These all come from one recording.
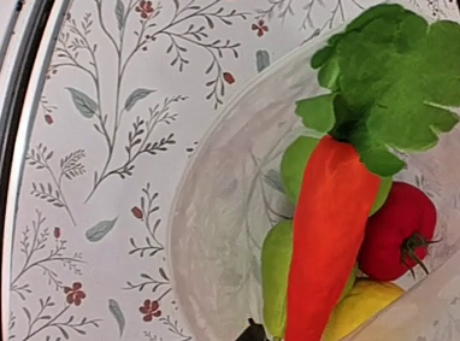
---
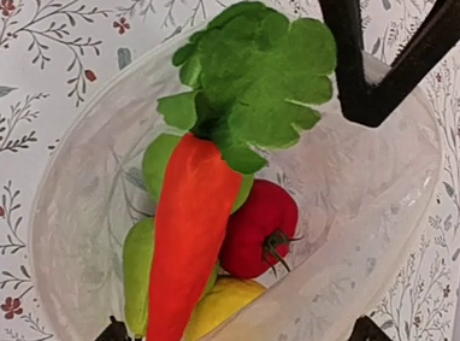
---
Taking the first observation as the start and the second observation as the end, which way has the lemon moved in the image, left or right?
Left

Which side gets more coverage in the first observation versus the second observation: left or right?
Left

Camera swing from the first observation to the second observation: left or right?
Right

